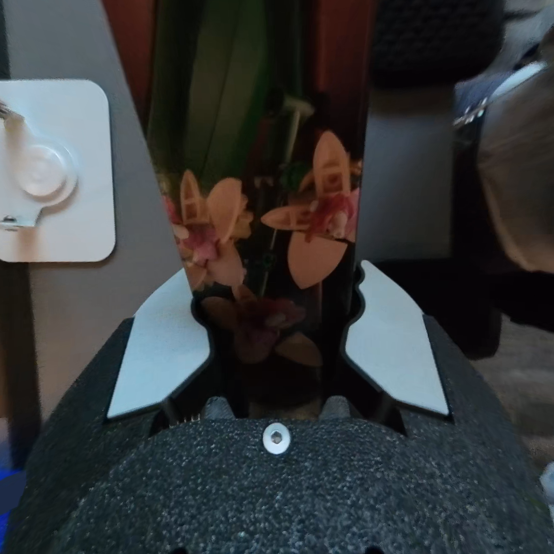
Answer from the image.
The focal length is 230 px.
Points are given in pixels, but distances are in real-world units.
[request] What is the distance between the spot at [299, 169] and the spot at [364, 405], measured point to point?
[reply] Just about 0.070 m.
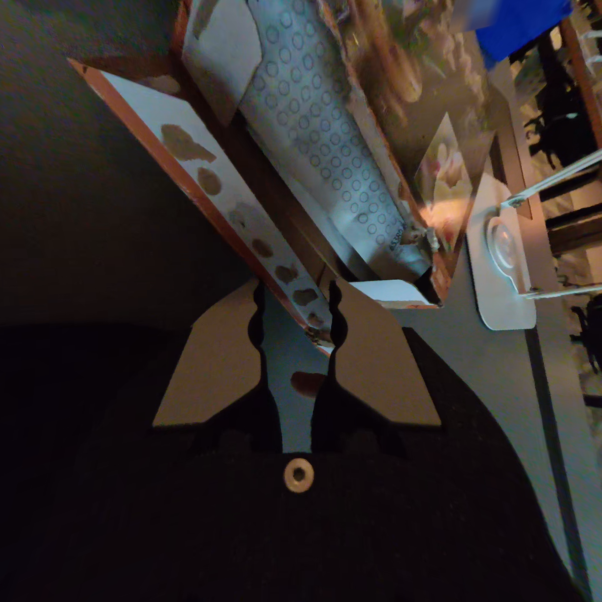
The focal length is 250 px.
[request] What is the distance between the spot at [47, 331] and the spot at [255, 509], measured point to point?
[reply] Just about 0.106 m.
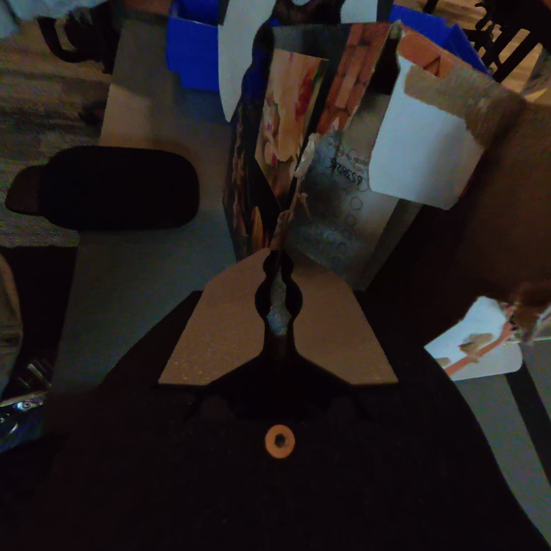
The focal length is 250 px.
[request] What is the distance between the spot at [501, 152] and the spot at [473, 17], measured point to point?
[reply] Just about 4.089 m.
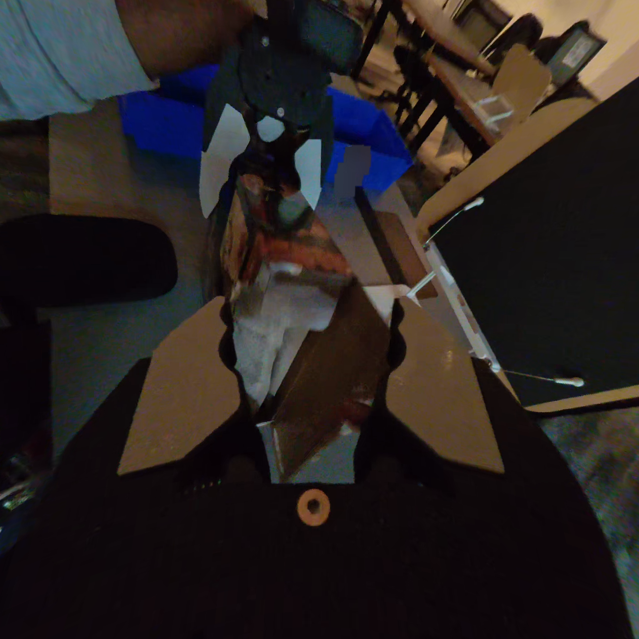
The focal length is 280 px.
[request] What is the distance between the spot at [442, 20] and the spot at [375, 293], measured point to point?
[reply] Just about 2.841 m.
